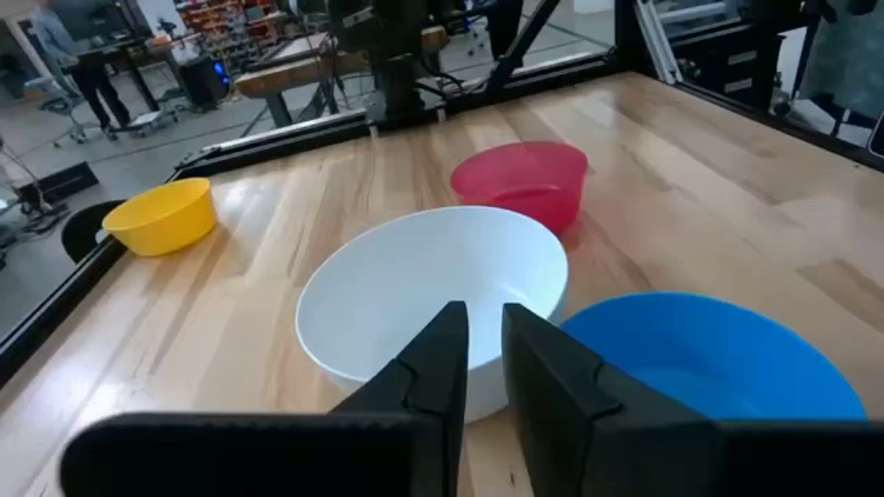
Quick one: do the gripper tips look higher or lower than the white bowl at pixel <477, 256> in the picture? Lower
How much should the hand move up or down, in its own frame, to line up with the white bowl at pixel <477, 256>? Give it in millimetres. Down 56 mm
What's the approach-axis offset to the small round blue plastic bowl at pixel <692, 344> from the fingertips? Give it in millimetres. 107 mm
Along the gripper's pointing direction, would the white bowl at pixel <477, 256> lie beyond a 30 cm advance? No
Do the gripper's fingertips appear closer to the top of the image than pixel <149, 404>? Yes
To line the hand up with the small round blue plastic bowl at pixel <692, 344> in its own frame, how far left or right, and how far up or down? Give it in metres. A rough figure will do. Right 0.12 m, then down 0.07 m
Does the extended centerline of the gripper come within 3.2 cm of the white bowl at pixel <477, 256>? No
